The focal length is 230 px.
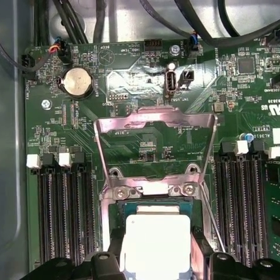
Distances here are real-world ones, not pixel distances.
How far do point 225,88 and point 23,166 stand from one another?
6.08 inches

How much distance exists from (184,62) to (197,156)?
0.228 ft

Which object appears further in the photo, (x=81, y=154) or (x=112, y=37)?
(x=112, y=37)

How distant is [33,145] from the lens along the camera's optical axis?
0.166m

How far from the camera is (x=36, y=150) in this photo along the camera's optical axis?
166mm

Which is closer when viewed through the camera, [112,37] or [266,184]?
[266,184]

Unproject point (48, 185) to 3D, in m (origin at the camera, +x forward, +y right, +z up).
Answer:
(0.160, -0.063, -0.032)

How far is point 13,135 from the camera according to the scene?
0.512 feet

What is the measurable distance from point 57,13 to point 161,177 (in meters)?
0.153

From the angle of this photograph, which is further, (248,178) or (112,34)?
(112,34)

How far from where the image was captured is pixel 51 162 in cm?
14.7

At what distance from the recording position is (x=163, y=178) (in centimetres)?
16.0

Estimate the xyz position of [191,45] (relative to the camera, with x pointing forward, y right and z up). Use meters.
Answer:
(0.158, 0.035, 0.065)

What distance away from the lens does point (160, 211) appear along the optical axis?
0.501 feet

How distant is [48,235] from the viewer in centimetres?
16.0

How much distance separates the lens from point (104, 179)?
0.537ft

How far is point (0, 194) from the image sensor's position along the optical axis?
139mm

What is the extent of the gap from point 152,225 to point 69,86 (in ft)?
0.361

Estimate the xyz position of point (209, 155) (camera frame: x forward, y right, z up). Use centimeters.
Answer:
(16.4, 5.0, -1.1)
